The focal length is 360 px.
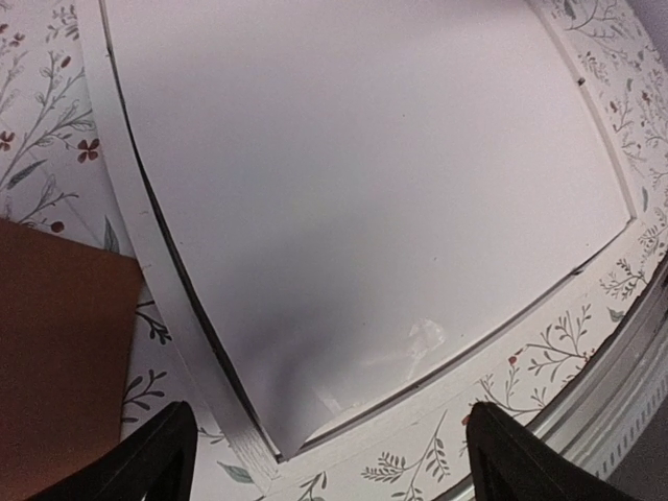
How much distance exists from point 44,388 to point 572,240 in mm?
324

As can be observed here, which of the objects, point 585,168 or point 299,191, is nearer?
point 299,191

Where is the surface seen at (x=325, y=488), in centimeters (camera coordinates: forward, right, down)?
(15.9, -0.3, 12.9)

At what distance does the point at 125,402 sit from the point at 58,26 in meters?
0.224

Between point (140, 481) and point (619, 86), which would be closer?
point (140, 481)

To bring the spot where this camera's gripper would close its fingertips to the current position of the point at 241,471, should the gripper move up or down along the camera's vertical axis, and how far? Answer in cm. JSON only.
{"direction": "down", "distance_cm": 6.2}

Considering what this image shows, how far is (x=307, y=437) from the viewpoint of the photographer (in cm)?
15.3

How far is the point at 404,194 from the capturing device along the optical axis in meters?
0.177

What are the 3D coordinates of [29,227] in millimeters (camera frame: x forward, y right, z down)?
(137, -154, -10)

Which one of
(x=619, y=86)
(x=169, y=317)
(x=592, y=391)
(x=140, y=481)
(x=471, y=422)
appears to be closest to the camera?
(x=140, y=481)

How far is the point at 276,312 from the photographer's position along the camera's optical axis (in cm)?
15.9

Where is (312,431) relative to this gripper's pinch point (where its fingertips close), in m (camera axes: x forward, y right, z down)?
(0.061, -0.009, 0.037)

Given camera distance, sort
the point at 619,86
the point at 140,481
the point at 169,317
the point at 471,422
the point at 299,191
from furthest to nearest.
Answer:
the point at 619,86
the point at 299,191
the point at 169,317
the point at 471,422
the point at 140,481

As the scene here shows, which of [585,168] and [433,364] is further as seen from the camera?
[585,168]

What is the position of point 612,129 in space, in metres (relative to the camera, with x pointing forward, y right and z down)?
(0.217, 0.229, -0.094)

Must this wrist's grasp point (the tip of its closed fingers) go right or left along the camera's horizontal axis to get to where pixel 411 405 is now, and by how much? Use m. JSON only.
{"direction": "right", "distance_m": 0.039}

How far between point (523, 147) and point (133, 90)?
0.228m

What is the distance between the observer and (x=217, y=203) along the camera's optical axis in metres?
0.159

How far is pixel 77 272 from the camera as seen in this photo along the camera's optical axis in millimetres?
142

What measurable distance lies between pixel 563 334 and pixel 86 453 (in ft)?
0.969

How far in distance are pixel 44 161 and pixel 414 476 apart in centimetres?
26.7

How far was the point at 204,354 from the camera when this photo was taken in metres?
0.142

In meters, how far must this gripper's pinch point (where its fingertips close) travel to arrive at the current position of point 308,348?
0.067

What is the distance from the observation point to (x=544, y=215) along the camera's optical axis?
0.196 metres

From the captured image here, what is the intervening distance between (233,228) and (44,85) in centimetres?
14.7

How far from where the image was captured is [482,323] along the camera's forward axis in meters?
0.178

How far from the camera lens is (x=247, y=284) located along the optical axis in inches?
6.19
